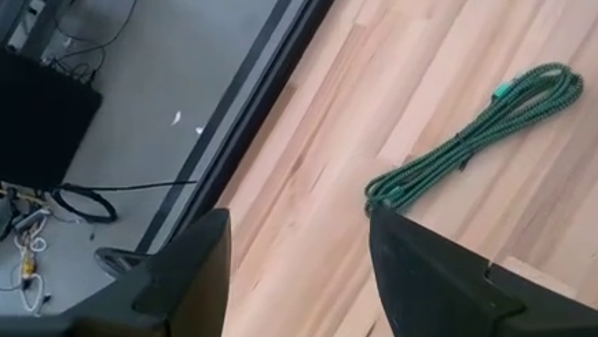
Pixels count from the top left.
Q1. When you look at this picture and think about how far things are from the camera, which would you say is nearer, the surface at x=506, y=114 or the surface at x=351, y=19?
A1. The surface at x=506, y=114

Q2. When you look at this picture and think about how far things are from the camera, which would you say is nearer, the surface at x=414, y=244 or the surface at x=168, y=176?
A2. The surface at x=414, y=244

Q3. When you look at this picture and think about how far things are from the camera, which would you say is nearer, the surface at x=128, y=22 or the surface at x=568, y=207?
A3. The surface at x=568, y=207

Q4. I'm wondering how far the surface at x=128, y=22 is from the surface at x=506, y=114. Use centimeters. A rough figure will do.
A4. 250 cm

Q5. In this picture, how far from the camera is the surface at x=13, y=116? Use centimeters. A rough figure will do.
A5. 202 cm

